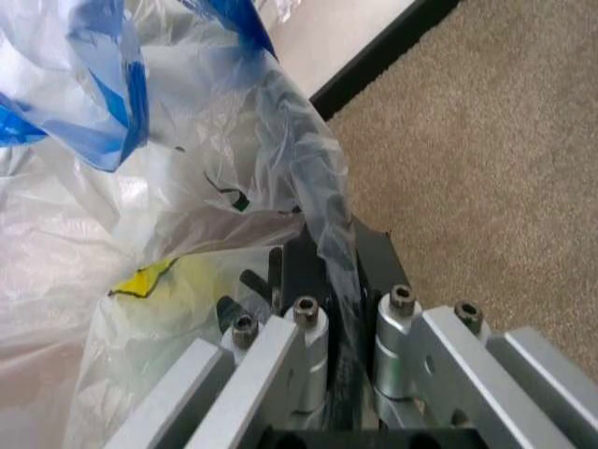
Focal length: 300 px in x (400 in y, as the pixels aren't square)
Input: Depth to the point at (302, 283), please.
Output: Depth: 3.8 inches.
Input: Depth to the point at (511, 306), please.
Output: Depth: 12.8 inches.
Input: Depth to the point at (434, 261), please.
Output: Depth: 15.1 inches.
